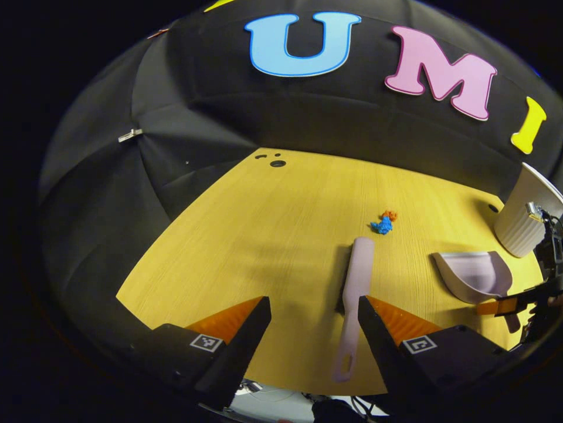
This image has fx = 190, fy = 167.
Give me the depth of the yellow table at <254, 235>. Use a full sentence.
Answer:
The camera is separated from the yellow table at <254, 235> by 37.1 centimetres.
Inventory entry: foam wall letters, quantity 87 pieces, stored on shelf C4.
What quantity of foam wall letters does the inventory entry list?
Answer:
87 pieces
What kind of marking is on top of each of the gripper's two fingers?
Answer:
A black-and-white square tag
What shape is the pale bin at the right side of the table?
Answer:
Roughly cylindrical, open at the top
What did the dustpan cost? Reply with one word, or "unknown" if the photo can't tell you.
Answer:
Unknown
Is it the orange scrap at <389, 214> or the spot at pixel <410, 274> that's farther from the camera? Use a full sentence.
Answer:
Given the orange scrap at <389, 214> and the spot at pixel <410, 274>, the farther one from the lens is the orange scrap at <389, 214>.
